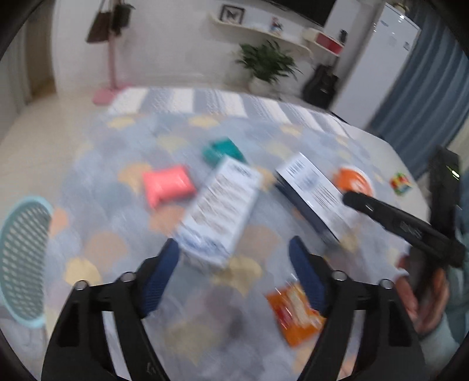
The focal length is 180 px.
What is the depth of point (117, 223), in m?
0.17
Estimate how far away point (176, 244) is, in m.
0.11
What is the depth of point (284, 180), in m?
0.24
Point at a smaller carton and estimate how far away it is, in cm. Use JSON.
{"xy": [219, 210], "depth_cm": 16.9}
